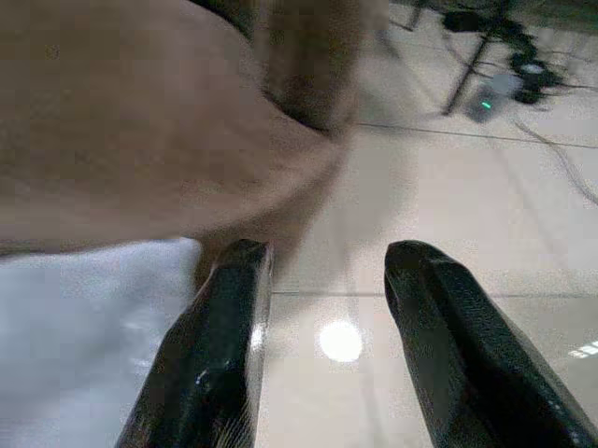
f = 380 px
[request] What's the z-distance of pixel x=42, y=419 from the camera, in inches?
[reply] Roughly 13.1 in.
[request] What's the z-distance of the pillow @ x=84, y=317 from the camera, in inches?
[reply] Roughly 12.2 in.
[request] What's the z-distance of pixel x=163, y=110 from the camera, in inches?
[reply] Roughly 16.4 in.
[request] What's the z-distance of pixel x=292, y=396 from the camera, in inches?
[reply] Roughly 25.2 in.
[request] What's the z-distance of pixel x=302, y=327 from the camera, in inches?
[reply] Roughly 28.2 in.
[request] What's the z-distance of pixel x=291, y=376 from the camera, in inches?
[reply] Roughly 26.0 in.
